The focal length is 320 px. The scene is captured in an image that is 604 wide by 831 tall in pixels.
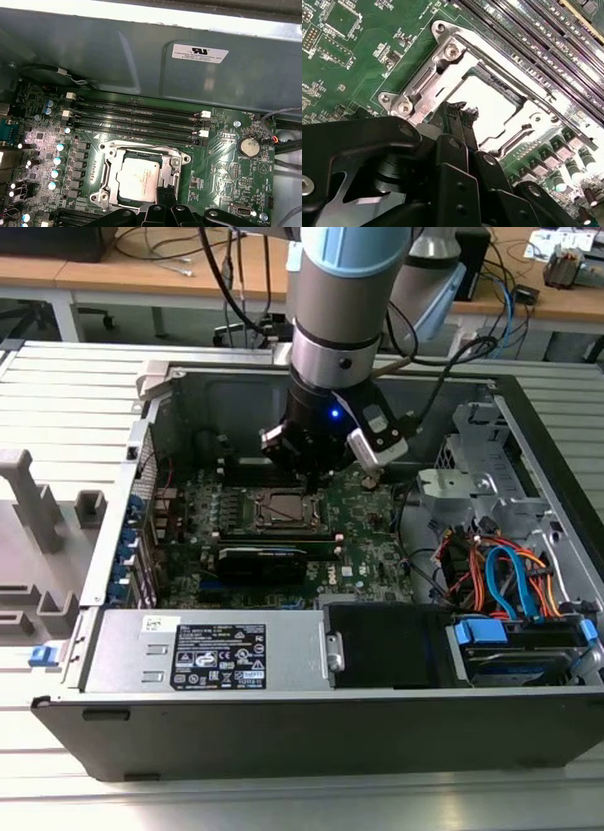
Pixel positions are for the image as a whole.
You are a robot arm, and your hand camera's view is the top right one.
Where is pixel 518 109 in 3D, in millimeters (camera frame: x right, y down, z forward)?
(40, -2, 199)

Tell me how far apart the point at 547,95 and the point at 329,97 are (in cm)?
13.7

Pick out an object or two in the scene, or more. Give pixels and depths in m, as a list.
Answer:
- cover (450,51): 0.179 m
- cpu (495,104): 0.196 m

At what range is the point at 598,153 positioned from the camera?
22.7 centimetres

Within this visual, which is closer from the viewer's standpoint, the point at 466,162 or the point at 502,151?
the point at 466,162

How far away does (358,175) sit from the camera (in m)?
0.107

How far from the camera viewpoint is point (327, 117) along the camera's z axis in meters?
0.208

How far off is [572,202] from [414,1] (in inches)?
7.53

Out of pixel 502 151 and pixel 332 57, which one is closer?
pixel 332 57

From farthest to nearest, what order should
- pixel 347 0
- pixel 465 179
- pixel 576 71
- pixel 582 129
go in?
1. pixel 582 129
2. pixel 576 71
3. pixel 347 0
4. pixel 465 179

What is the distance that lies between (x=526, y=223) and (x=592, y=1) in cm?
13.1

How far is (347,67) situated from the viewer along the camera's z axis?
0.620ft

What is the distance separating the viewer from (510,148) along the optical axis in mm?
217

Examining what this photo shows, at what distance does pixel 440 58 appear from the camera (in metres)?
0.182

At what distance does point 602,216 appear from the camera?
247 mm

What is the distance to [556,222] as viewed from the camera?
10.6 cm

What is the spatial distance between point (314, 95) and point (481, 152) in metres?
0.123

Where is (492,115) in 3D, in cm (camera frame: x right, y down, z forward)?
(2.4, 0.2, 20.0)
